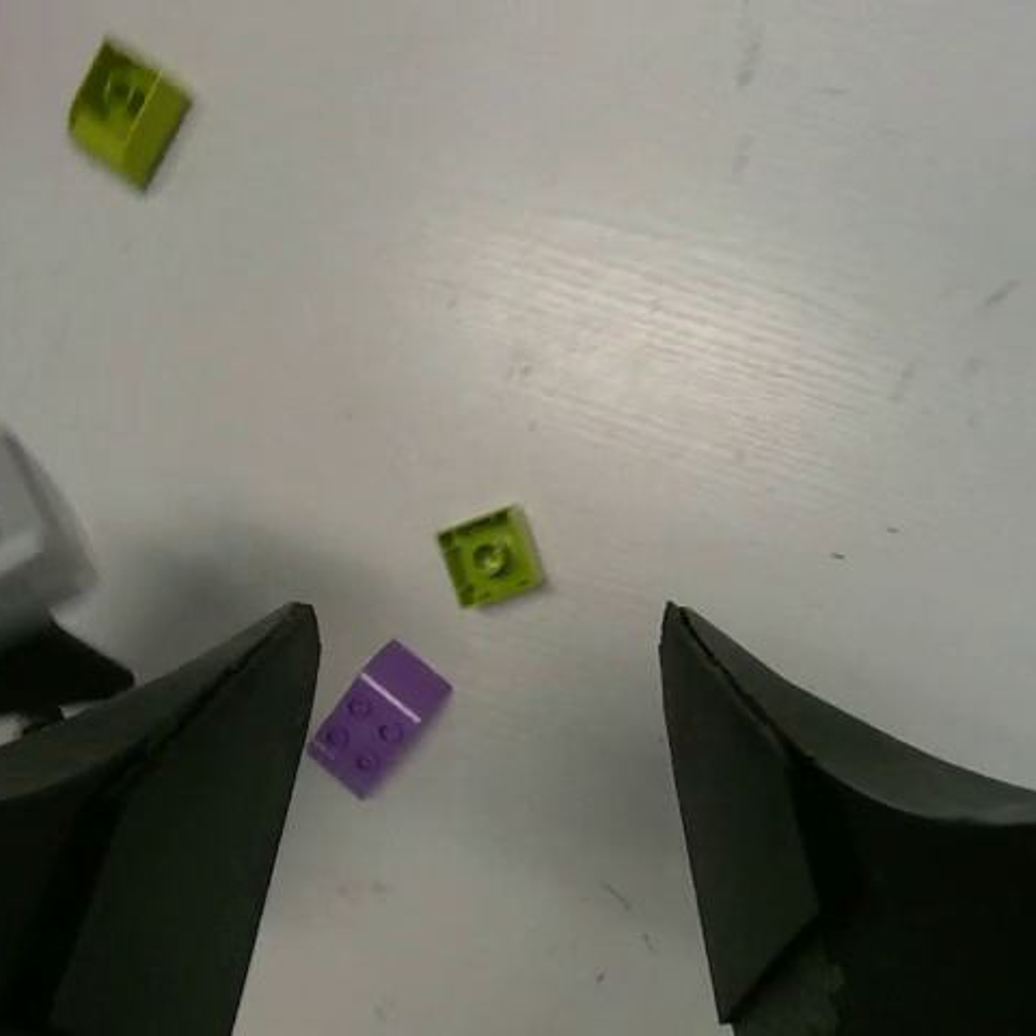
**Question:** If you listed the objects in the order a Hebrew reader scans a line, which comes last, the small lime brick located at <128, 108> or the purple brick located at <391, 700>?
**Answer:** The small lime brick.

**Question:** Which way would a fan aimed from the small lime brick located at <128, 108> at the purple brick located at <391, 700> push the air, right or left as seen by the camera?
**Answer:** Right.

